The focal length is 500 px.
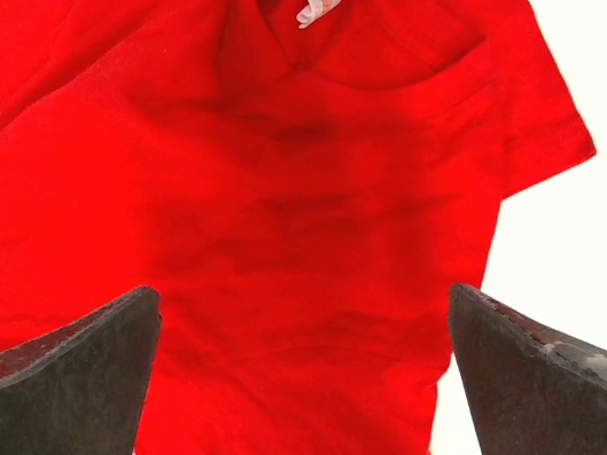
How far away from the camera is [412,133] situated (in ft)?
0.830

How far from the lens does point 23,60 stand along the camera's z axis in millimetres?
305

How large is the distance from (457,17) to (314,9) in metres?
0.071

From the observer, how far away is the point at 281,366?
27.9 centimetres

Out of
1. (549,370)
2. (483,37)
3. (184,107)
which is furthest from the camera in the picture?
(184,107)

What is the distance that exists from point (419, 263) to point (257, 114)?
11.7 cm

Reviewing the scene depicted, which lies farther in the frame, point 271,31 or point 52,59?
point 52,59

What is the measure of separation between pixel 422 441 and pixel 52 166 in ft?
0.880

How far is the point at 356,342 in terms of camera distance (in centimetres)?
26.8

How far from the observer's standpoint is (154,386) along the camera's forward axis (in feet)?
0.975

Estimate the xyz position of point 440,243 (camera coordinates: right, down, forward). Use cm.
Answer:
(7.1, 0.8, 25.6)

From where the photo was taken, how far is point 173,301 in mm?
292

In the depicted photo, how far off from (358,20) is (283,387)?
204 mm

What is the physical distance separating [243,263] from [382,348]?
9.1 cm

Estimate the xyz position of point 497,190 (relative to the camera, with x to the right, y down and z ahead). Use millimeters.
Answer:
(98, -18, 250)

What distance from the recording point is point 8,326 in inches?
12.46

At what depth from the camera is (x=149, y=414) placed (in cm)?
29.9

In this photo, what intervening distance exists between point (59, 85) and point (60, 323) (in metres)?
0.148

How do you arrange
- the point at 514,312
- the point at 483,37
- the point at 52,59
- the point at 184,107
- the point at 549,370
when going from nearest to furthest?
the point at 549,370 < the point at 514,312 < the point at 483,37 < the point at 184,107 < the point at 52,59

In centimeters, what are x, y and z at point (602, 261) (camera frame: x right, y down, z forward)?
(14.9, 1.7, 24.2)

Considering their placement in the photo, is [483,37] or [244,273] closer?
[483,37]

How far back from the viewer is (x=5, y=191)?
0.306 metres

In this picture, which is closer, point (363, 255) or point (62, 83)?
point (363, 255)
